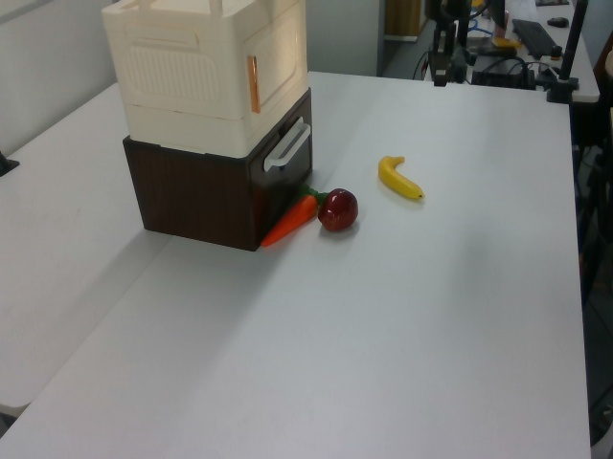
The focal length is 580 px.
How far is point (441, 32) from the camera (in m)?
0.973
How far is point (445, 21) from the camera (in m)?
0.959
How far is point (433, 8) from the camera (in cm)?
95.7
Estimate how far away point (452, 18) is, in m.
0.955
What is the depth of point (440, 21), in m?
0.962
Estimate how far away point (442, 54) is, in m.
0.972
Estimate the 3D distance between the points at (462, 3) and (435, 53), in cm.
8.6
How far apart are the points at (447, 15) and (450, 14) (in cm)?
0.5
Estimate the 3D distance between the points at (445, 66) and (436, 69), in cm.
3.9
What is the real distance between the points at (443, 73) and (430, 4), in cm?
12.9
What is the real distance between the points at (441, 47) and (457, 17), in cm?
5.2
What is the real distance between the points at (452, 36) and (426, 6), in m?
0.068
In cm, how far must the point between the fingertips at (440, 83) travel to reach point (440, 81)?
1.7
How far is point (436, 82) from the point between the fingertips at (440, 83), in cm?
1.7
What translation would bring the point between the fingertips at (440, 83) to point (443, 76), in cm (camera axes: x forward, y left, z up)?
-2.6, -0.1, 0.6
